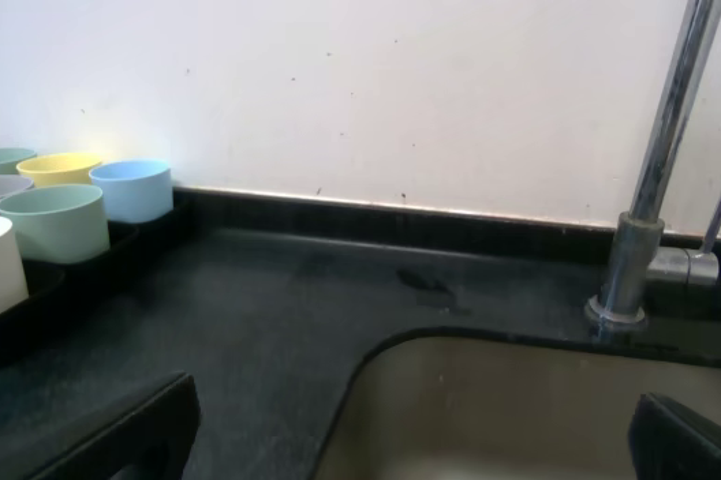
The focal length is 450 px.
Q1. The white cup at pixel x=2, y=274 — how far ahead of the fingertips along the approach axis in inches? Reply in plain English.
A1. 6.7 in forward.

Q2. does the tool need to go right to center on the white cup at pixel x=2, y=274
Reply YES or NO.
A2. NO

